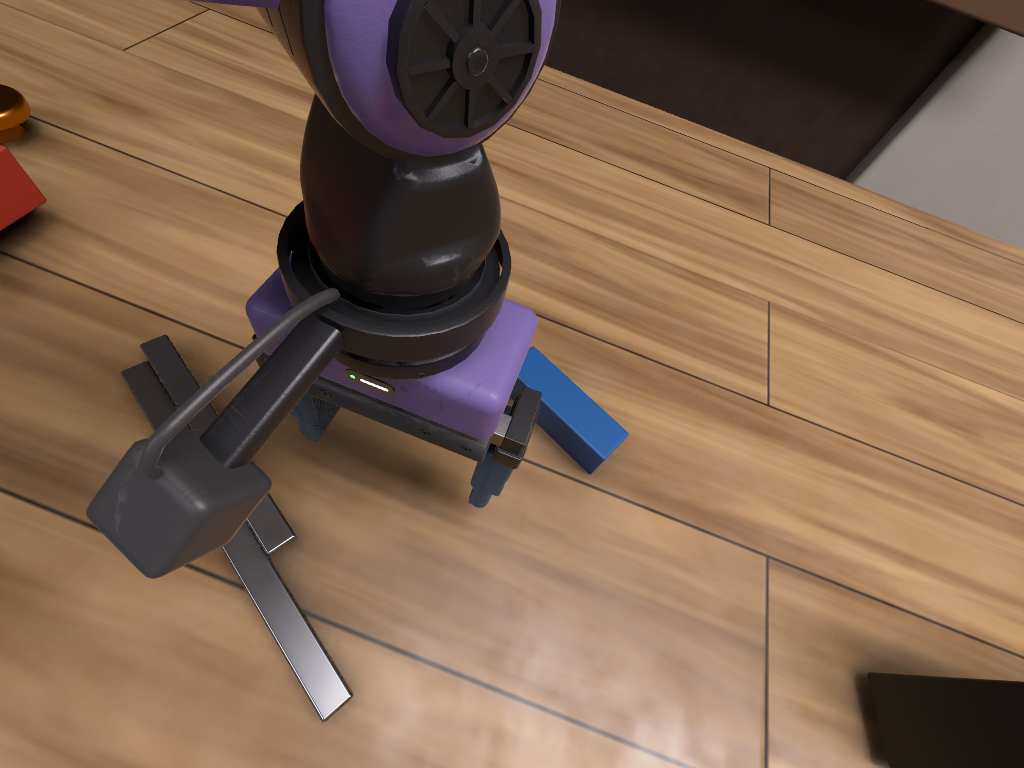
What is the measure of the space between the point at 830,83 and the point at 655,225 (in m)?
1.564

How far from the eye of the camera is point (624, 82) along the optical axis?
5.581 ft

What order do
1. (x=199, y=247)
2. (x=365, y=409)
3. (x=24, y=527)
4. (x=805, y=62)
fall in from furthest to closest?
(x=805, y=62), (x=199, y=247), (x=24, y=527), (x=365, y=409)

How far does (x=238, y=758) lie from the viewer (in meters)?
0.227

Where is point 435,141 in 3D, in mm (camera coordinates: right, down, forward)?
(-15, -48, 89)

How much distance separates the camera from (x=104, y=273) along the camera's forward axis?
1.161 feet

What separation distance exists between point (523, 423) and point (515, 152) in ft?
1.501

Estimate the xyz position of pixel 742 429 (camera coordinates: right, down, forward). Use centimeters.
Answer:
(19.9, 3.9, 39.5)

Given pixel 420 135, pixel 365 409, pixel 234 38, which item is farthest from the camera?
pixel 234 38

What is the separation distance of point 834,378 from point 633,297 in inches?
8.37

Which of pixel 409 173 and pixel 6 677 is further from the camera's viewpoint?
pixel 6 677

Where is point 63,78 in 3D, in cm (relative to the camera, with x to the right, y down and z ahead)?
(-45.1, -30.7, 45.9)

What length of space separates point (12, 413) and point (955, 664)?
65.6 centimetres

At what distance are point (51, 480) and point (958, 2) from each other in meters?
1.896

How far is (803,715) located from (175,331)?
50.2 centimetres

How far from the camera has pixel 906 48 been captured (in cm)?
139.4

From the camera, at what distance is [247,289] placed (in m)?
0.372

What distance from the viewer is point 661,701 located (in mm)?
276

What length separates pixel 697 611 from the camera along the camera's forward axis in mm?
308

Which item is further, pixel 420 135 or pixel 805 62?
pixel 805 62

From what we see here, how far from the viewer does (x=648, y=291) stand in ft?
1.519

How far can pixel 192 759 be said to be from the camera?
0.224m

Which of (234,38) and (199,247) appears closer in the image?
(199,247)
